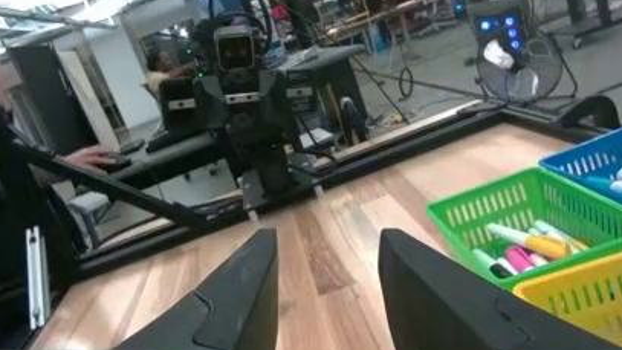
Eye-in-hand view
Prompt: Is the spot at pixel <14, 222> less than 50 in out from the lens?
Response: Yes

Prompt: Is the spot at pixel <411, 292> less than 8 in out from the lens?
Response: Yes

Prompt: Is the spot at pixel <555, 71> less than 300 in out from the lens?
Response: Yes

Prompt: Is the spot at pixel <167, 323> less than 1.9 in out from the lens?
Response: No

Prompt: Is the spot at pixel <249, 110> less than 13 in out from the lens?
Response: No

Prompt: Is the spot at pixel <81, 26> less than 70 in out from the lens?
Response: No

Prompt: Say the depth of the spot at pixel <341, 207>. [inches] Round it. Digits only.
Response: 27

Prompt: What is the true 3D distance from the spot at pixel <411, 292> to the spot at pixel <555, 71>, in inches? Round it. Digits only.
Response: 145

